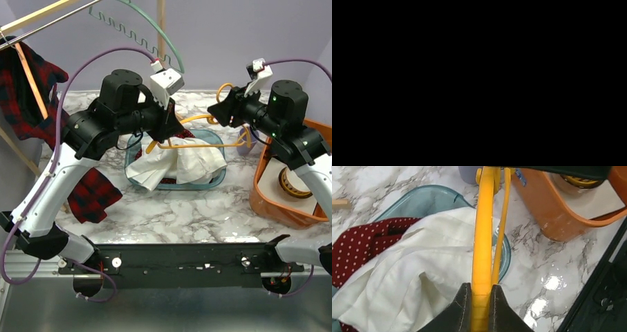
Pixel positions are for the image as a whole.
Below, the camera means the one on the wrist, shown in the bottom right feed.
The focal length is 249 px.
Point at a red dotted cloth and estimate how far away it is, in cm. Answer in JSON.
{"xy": [355, 246], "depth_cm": 39.0}
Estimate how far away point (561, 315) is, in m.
0.565
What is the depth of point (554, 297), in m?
0.574
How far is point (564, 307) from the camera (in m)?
0.571
